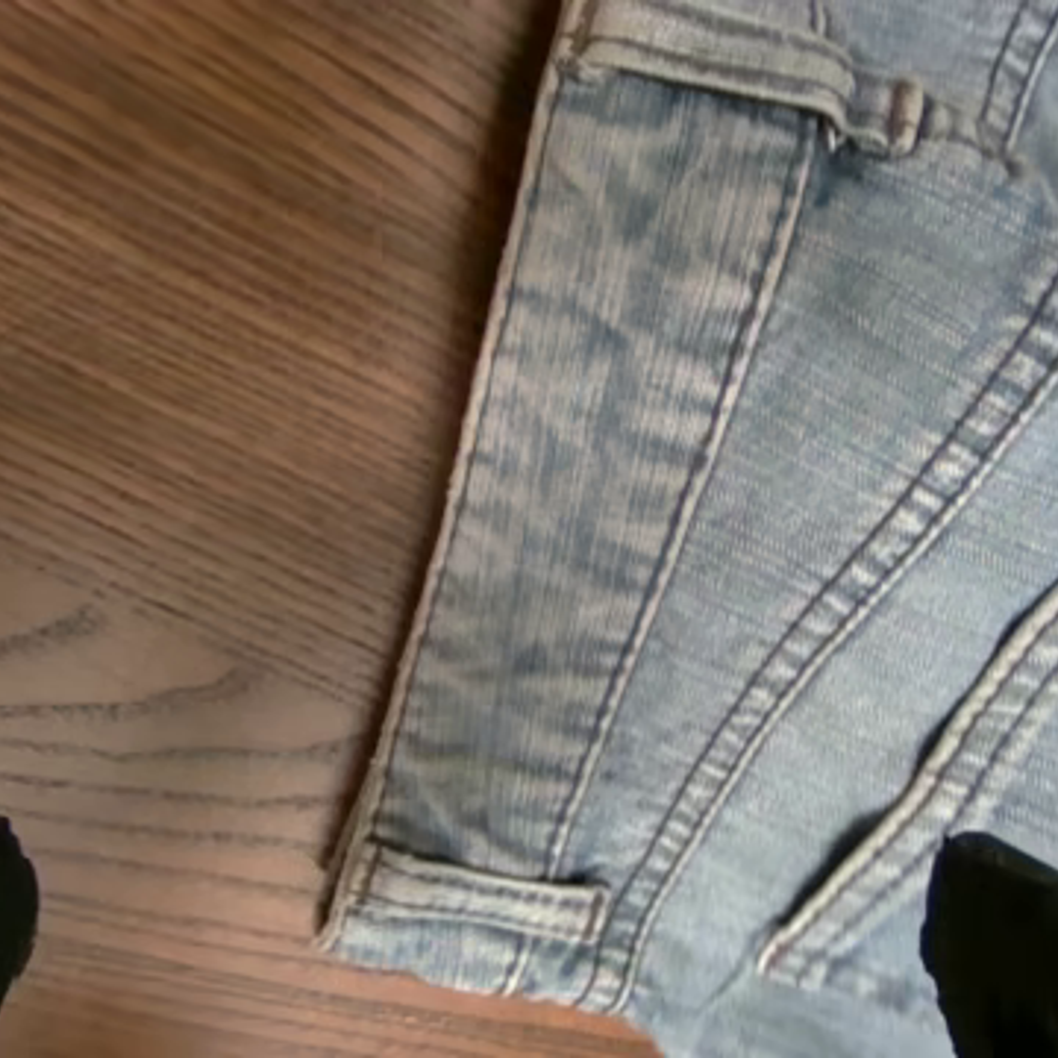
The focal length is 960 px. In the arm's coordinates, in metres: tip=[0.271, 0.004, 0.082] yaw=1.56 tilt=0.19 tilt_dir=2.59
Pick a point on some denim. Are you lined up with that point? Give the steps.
Denim: pixel (924, 559)
Spot straight below the gripper: (428, 567)
Error right in the picture ≈ 0.100 m
Error up in the picture ≈ -0.001 m
Picture right, in the arm's axes = (cos(yaw), sin(yaw)) = (cos(1.56), sin(1.56)) = (0.011, 1.000)
Picture up, in the arm's axes = (-sin(yaw), cos(yaw)) = (-1.000, 0.011)
Move = error right · picture right + error up · picture up = 0.100 · (0.011, 1.000) + (-0.001) · (-1.000, 0.011) = (0.002, 0.100) m
New position = tip + move = (0.271, 0.004) + (0.002, 0.100) = (0.273, 0.104) m
Distance to move = √(0.002² + 0.100²) = 0.100 m
Lined up (within 0.02 m)? 0.100 ≥ 0.02, so no
